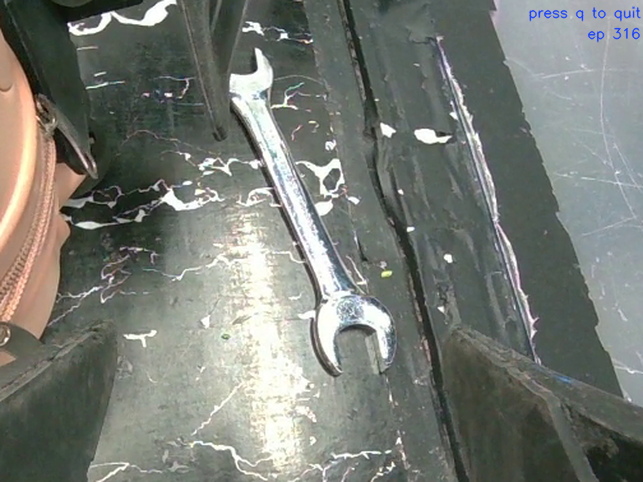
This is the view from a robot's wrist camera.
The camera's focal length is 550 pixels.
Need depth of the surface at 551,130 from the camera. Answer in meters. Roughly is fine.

Approximately 0.42 m

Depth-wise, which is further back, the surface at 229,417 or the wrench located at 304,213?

The wrench located at 304,213

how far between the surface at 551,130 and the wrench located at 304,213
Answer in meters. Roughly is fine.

Approximately 0.21 m

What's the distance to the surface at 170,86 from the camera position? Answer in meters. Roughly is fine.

Approximately 0.34 m

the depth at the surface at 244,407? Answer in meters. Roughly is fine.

Approximately 0.28 m

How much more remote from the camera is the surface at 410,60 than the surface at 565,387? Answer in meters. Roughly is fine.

Approximately 0.31 m

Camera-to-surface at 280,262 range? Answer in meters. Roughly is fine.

Approximately 0.32 m

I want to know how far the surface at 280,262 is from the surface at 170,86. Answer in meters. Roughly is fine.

Approximately 0.13 m

